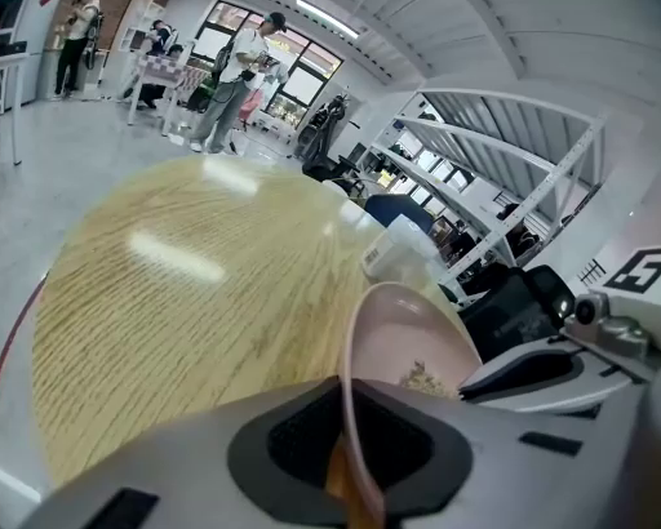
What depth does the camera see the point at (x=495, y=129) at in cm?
Approx. 130.5 centimeters.
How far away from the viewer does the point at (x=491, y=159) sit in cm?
Approx. 109.3 centimeters.
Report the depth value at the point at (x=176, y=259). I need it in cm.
Approx. 11.3 centimeters.
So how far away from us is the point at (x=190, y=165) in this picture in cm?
Approx. 19.2 centimeters.
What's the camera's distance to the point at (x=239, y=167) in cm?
Approx. 25.9 centimeters.
